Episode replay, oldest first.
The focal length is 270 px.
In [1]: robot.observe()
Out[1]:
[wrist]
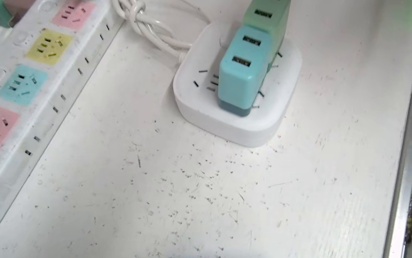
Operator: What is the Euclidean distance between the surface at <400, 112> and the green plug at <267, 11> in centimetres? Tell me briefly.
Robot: 15.1 cm or so.
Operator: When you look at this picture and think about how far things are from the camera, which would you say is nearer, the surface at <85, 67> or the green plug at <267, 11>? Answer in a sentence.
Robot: The green plug at <267, 11> is closer.
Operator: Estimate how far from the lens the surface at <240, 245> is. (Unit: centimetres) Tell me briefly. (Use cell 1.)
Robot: Maybe 20.2 cm.
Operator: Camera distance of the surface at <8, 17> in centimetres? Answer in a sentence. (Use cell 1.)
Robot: The surface at <8, 17> sits about 32.6 cm away.
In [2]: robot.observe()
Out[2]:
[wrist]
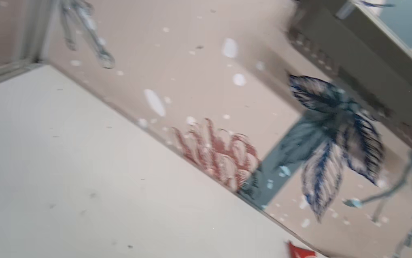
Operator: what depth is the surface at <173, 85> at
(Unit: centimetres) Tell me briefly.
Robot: Roughly 62.2 cm.
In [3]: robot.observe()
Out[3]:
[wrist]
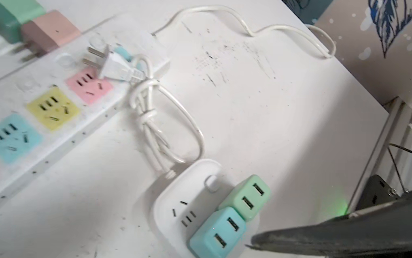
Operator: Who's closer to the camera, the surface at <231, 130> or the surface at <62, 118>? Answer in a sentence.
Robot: The surface at <62, 118> is in front.
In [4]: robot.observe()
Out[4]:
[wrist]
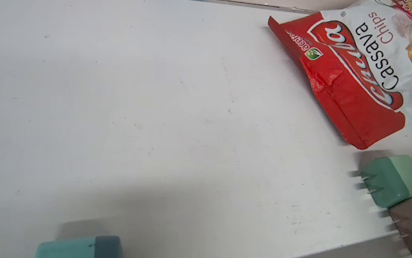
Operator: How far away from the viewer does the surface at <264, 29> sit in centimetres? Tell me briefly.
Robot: 37.4 cm.
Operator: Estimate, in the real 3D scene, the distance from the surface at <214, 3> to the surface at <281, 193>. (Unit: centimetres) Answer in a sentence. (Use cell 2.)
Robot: My estimate is 43.0 cm.
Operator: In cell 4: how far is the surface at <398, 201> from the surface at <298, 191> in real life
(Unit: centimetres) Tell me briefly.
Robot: Close to 9.3 cm.
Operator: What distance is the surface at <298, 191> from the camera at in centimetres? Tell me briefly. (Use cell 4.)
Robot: About 24.3 cm from the camera.
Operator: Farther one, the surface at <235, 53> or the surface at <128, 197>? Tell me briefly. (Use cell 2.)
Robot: The surface at <235, 53>.
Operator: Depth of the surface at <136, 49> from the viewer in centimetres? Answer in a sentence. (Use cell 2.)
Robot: It's about 60.7 cm away.
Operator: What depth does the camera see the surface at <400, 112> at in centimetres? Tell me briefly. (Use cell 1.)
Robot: Roughly 24.3 cm.
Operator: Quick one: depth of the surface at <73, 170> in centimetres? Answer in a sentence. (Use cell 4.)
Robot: It's roughly 21.1 cm from the lens.
